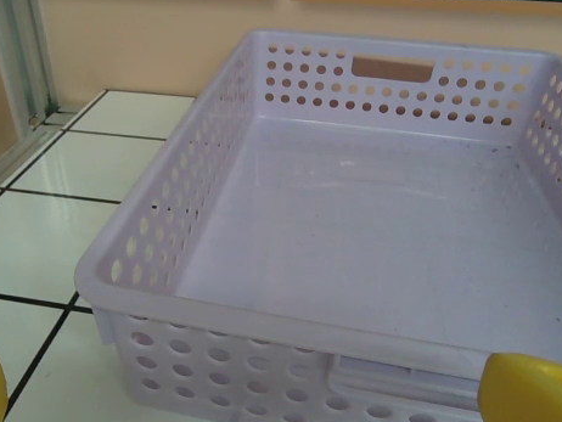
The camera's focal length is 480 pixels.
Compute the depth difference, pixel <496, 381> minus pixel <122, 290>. I'd say -0.06 m.
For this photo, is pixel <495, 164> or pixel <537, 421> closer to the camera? Pixel <537, 421>.
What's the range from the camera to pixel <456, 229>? 0.33 m.
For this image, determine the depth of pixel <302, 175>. Somewhere near 0.37 m.
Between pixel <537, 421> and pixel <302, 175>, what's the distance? Estimated: 0.30 m.
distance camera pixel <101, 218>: 0.32 m, roughly.
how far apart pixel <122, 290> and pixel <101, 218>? Estimated: 0.17 m.
